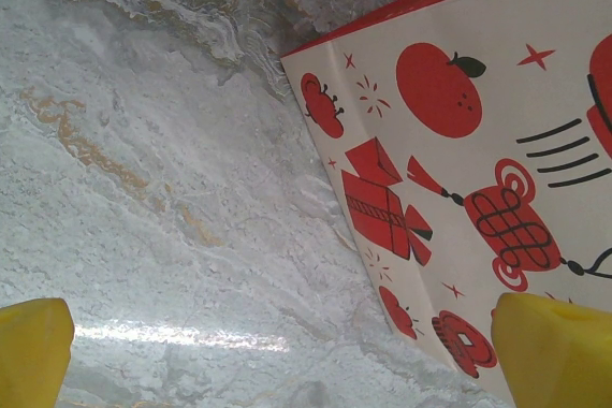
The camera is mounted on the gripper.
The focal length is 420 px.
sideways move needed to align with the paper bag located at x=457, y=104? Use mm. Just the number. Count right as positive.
62
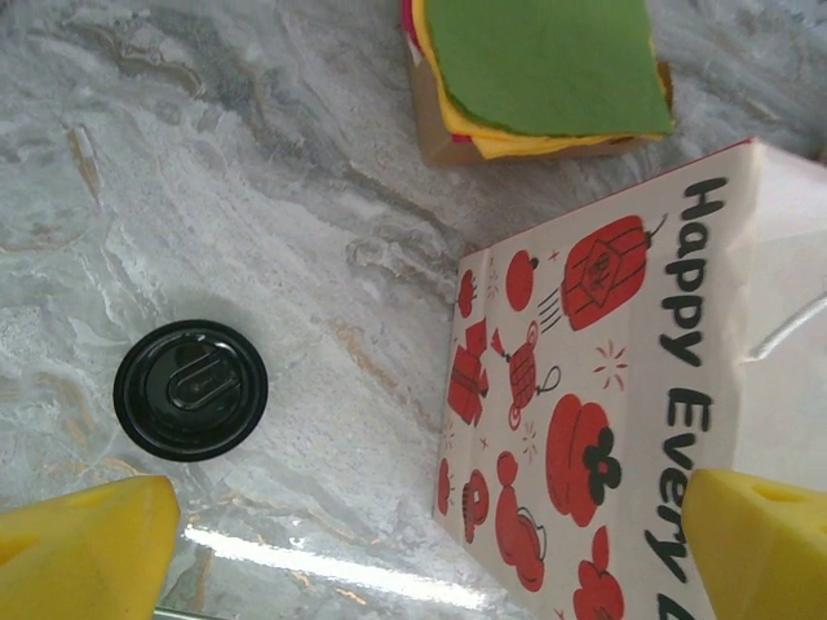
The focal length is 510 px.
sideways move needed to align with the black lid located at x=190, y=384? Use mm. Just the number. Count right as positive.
-155
